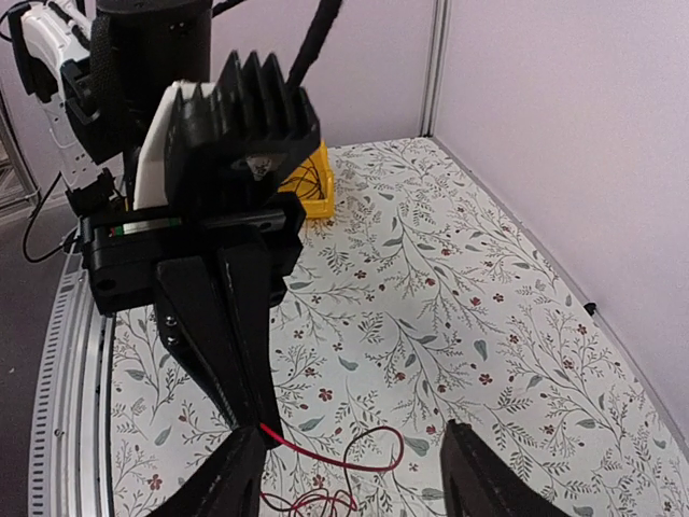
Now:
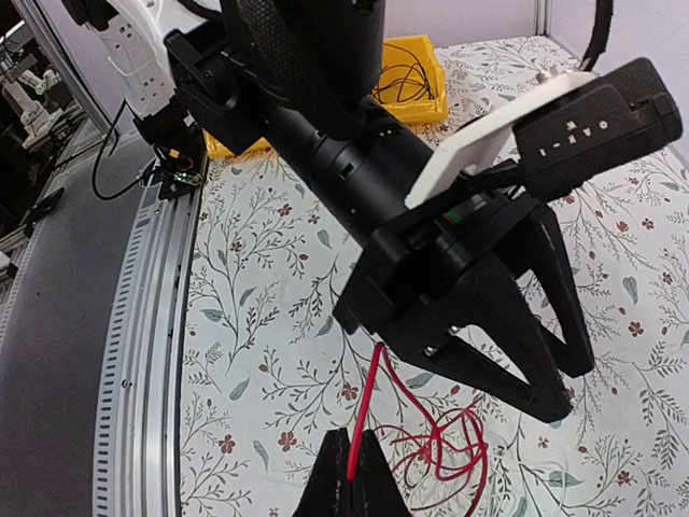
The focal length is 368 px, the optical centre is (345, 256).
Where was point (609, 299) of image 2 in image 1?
[462, 358]
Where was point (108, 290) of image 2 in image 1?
[35, 347]
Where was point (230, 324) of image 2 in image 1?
[152, 383]
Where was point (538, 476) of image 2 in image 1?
[413, 493]
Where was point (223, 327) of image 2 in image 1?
[145, 385]
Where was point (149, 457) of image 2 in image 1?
[83, 497]
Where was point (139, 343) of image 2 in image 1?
[69, 396]
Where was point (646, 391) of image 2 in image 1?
[497, 424]
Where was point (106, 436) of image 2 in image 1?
[40, 481]
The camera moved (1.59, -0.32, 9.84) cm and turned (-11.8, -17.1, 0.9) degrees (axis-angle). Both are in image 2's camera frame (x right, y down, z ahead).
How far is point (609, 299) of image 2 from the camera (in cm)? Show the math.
Match in image 1: (462, 358)
Lens distortion: too large to triangulate
Estimated depth: about 30.0 cm
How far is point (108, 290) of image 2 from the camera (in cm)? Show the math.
Match in image 1: (35, 347)
Lens distortion: too large to triangulate
Estimated depth: about 46.0 cm
